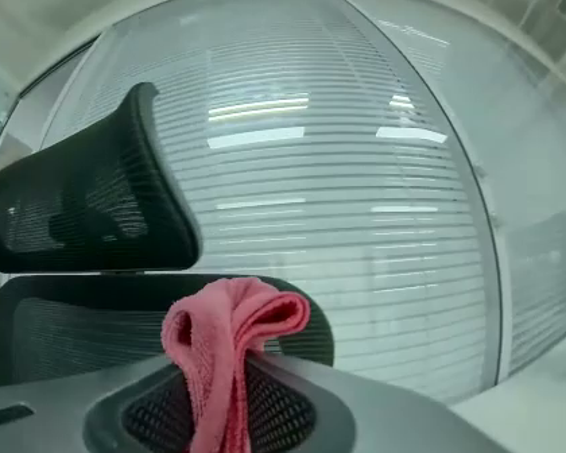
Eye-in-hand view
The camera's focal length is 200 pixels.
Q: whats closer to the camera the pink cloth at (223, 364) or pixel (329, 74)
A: pink cloth at (223, 364)
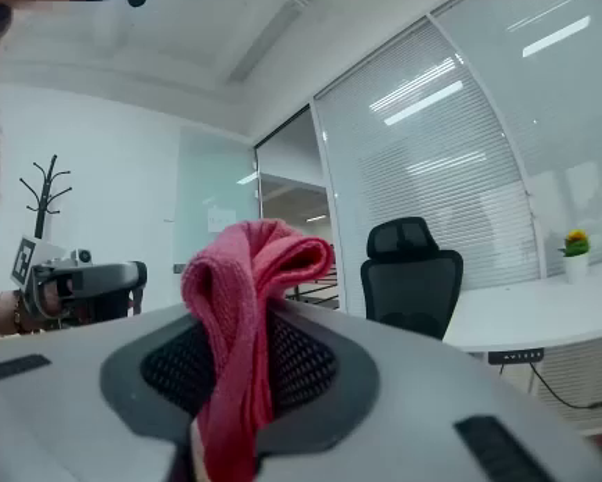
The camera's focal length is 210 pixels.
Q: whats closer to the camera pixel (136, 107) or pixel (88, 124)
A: pixel (88, 124)
